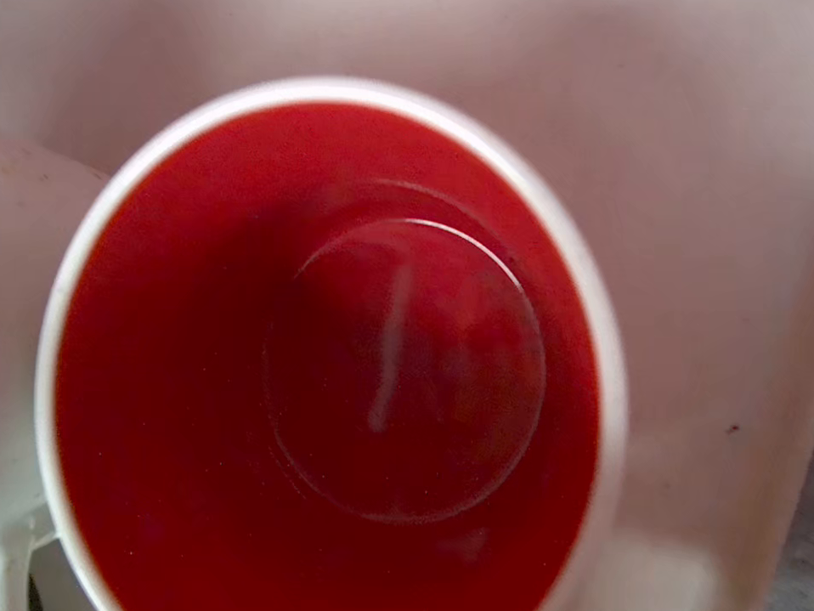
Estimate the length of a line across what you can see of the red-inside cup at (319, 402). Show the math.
Actual size ~ 7.9 cm
Endpoints: (67, 253), (585, 560)
Size in pixels = sqrt((585 - 67)**2 + (560 - 253)**2) = 602 px
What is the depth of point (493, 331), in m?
0.141
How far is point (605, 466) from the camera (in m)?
0.068
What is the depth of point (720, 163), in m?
0.137
